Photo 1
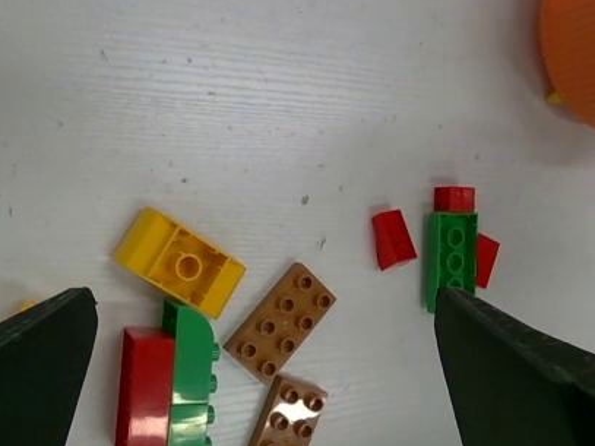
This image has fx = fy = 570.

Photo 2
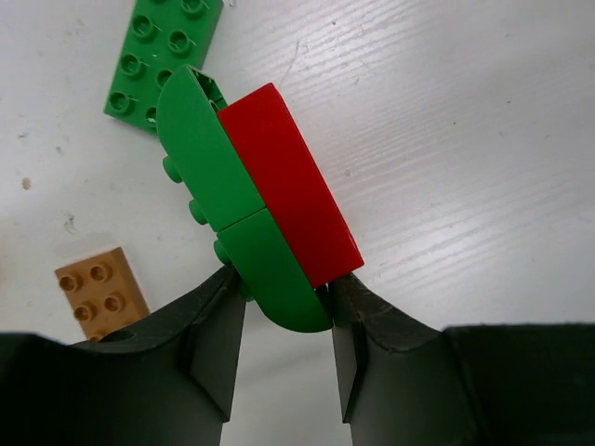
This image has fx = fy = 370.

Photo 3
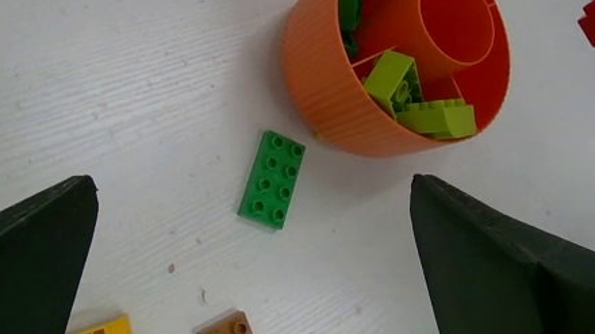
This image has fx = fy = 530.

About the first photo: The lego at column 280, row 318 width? 33 millimeters
